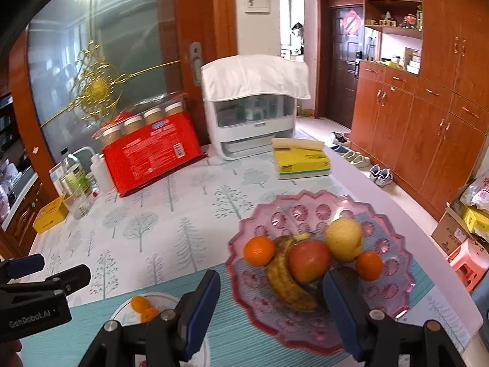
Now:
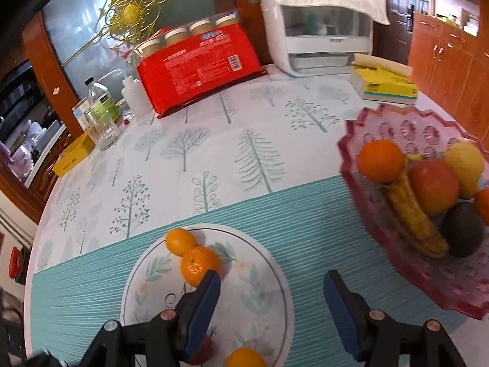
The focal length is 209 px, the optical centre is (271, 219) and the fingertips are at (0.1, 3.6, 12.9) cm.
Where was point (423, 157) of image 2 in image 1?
[310, 234]
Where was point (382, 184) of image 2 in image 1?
[262, 266]
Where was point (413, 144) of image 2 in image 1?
[305, 223]
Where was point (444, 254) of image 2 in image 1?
[314, 309]
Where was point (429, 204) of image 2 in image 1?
[300, 276]
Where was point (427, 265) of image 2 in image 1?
[299, 319]
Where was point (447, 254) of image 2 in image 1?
[318, 309]
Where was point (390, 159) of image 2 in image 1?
[261, 251]
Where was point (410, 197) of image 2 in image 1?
[281, 274]
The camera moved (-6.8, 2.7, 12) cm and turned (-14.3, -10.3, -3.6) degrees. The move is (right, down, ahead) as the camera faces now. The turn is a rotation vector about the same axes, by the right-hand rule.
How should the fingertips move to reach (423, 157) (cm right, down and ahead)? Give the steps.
In image 1: (310, 234)
Lens distortion: too large to triangulate
Depth by eye ≈ 21.3 cm
Right of the camera ≈ 20.1 cm
Down from the camera ≈ -8.1 cm
Offset = (right, down, depth) - fingertips = (20.1, -8.1, 21.3) - (0.1, 3.6, 12.9) = (20.0, -11.7, 8.4) cm
Is that point where the fingertips would close? no
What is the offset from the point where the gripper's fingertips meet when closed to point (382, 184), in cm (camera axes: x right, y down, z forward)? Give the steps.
In image 1: (262, 266)
Lens distortion: too large to triangulate
Depth by eye ≈ 17.9 cm
Right of the camera ≈ 10.8 cm
Down from the camera ≈ -3.4 cm
Offset = (right, down, depth) - fingertips = (10.8, -3.4, 17.9) - (0.1, 3.6, 12.9) = (10.7, -7.0, 5.0) cm
Is that point where the fingertips would close? no
